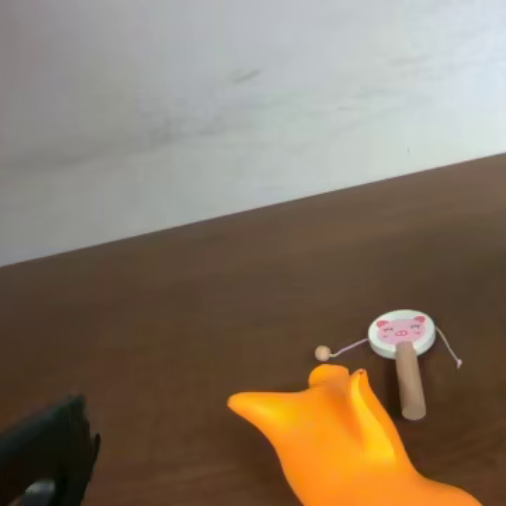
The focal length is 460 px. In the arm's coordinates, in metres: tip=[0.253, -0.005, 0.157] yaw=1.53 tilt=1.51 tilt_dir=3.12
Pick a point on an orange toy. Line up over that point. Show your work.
Orange toy: pixel (325, 423)
Where the gripper would land: below the picture
Error right in the picture ≈ -0.018 m
Error up in the picture ≈ 0.087 m
Picture right, in the arm's axes = (cos(yaw), sin(yaw)) = (cos(1.53), sin(1.53)) = (0.041, 0.999)
Picture up, in the arm's axes = (-sin(yaw), cos(yaw)) = (-0.999, 0.041)
Move = error right × picture right + error up × picture up = -0.018 × (0.041, 0.999) + 0.087 × (-0.999, 0.041) = (-0.088, -0.014) m
Goal = tip + move = (0.253, -0.005) + (-0.088, -0.014) = (0.165, -0.019) m
Length of the move = √((-0.088)² + (-0.014)²) = 0.089 m
Lined up before moving (within 0.02 m)? 0.089 ≥ 0.02, so no
